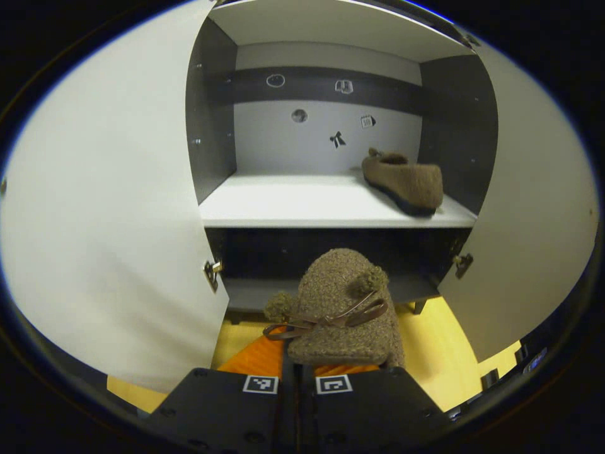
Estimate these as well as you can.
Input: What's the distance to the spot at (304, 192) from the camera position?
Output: 342 mm.
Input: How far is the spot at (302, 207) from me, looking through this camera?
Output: 283 mm.
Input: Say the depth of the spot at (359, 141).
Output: 455 mm.
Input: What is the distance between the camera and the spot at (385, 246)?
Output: 485 mm.
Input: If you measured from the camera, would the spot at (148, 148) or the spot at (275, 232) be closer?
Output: The spot at (148, 148).
